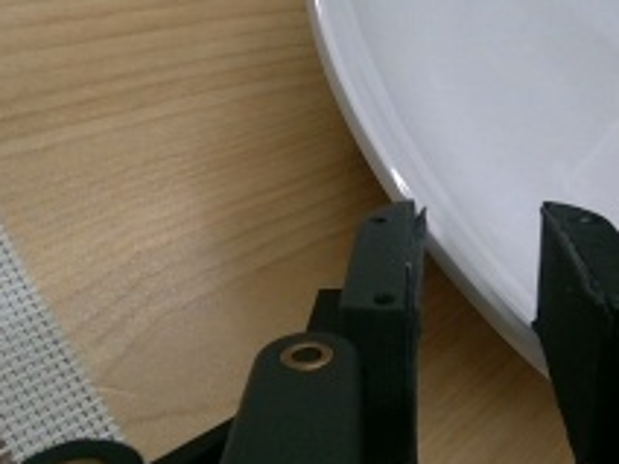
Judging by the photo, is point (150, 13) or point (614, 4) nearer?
point (150, 13)

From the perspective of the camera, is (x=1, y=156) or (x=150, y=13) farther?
(x=150, y=13)

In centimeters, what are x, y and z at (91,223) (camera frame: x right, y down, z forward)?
(-4.1, -0.2, 13.1)

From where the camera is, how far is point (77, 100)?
143 mm

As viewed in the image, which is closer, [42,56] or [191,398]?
[191,398]

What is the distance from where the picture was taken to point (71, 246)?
12.7 cm

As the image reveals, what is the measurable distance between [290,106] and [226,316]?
6.1cm

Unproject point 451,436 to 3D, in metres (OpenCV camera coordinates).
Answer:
(0.032, 0.046, 0.138)

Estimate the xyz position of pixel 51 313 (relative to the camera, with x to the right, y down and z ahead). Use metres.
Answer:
(-0.044, 0.014, 0.120)

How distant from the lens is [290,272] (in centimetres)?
14.2

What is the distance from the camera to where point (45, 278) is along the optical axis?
122mm

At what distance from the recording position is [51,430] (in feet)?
0.361

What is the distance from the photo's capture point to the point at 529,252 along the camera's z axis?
6.02 inches

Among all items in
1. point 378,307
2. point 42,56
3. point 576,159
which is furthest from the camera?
point 576,159

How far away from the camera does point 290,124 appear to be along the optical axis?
0.163 m

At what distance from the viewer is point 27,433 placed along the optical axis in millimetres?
109

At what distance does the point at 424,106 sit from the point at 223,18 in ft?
0.188

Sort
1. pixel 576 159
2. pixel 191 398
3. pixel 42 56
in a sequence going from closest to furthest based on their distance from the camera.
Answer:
pixel 191 398
pixel 42 56
pixel 576 159

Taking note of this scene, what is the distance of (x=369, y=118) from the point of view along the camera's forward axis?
110mm

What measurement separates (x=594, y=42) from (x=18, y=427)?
0.205m

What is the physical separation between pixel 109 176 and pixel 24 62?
31 millimetres
